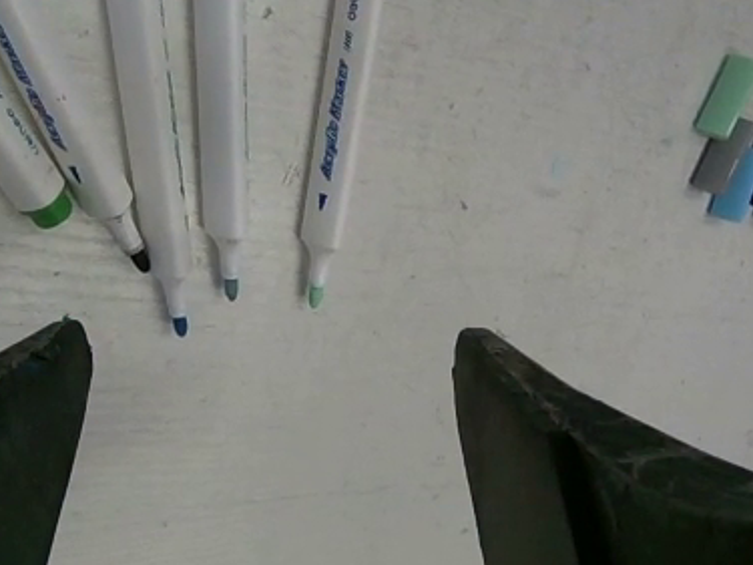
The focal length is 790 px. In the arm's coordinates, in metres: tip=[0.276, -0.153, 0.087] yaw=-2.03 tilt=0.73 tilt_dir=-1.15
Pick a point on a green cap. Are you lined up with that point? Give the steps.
Green cap: at (51, 216)
Going straight down, the gripper lands at: (151, 244)
Offset right in the image ≈ -0.025 m
Offset up in the image ≈ 0.011 m
Image right, in the arm's axes = (cos(yaw), sin(yaw)) = (cos(-2.03), sin(-2.03)) = (-0.443, -0.896)
Image up, in the arm's axes = (-sin(yaw), cos(yaw)) = (0.896, -0.443)
Move = offset right × image right + offset up × image up = -0.025 × (-0.443, -0.896) + 0.011 × (0.896, -0.443) = (0.021, 0.018) m
New position = tip + move = (0.276, -0.153) + (0.021, 0.018) = (0.297, -0.135) m
Distance to move = √(0.021² + 0.018²) = 0.028 m
Lined up (within 0.02 m)? 0.028 ≥ 0.02, so no
